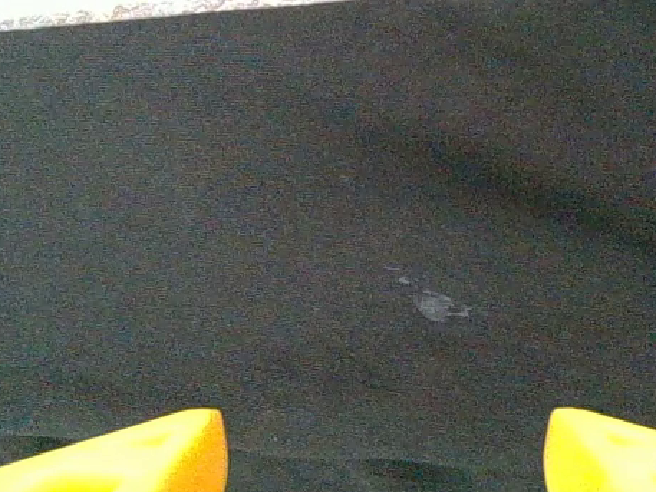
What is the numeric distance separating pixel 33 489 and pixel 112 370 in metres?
0.124

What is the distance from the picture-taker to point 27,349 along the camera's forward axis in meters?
0.204

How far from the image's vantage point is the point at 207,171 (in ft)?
0.552

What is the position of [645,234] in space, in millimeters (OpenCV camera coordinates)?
(75, -3, 126)

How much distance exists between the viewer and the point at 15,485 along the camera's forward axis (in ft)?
0.235

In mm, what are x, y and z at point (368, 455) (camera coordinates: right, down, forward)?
(12, 59, 161)

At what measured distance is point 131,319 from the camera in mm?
186

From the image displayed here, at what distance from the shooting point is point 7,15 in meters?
0.189

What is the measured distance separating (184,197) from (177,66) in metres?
0.038

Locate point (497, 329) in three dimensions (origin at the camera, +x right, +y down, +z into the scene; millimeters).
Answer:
(44, 22, 142)

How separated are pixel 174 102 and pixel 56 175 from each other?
0.166ft

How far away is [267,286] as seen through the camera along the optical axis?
16.6 centimetres

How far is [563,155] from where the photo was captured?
0.131 metres

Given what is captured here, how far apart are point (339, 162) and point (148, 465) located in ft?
0.316

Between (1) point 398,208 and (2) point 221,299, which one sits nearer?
(1) point 398,208

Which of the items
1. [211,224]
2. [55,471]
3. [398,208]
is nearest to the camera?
[55,471]

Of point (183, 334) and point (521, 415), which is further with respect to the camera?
point (183, 334)

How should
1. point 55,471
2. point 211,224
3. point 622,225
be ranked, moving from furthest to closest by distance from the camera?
point 211,224, point 622,225, point 55,471

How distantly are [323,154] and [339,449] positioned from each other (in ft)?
0.277

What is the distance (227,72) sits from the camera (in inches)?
6.36

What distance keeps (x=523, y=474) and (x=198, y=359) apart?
0.100m

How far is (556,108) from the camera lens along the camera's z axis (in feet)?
0.426
